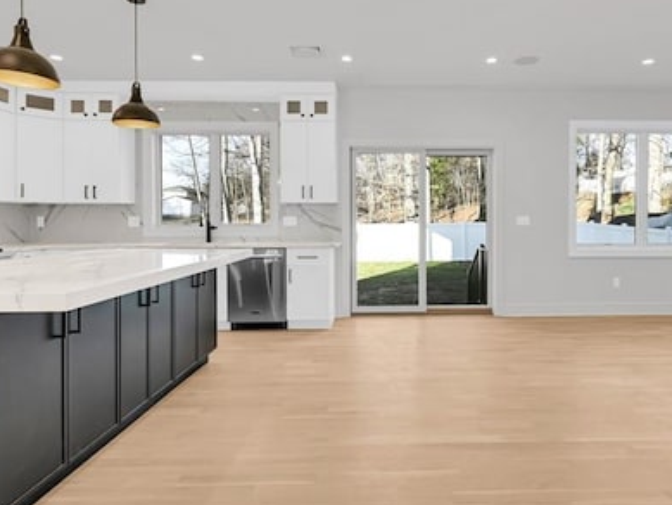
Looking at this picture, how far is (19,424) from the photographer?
1.99 m

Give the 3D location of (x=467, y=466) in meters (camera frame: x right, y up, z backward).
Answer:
(0.62, -0.99, -2.23)

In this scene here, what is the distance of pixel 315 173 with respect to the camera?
5.35 metres

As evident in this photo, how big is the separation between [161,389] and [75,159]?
3448 millimetres

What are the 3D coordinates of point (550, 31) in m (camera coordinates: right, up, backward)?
(1.79, 1.84, -3.64)

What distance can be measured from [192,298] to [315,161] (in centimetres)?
231

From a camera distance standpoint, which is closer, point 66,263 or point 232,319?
point 66,263

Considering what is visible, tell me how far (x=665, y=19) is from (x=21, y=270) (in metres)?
4.53

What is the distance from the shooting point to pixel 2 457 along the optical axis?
1915 mm

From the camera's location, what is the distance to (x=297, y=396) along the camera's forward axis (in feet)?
10.7

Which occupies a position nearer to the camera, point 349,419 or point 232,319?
point 349,419

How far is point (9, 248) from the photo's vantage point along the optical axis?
5074 mm

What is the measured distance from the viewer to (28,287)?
6.09 feet

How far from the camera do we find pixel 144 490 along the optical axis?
223 centimetres

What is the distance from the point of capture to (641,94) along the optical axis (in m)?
5.22

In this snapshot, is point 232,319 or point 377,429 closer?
point 377,429

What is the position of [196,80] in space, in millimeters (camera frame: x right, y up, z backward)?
(-1527, 1936, -5429)

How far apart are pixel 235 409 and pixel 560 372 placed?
7.62 feet

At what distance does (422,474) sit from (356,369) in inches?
63.1

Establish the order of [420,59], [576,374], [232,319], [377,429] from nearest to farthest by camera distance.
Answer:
1. [377,429]
2. [576,374]
3. [420,59]
4. [232,319]

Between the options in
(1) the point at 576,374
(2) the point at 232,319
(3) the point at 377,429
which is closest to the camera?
(3) the point at 377,429

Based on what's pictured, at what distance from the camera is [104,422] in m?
2.58

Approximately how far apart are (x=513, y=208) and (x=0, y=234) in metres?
5.67
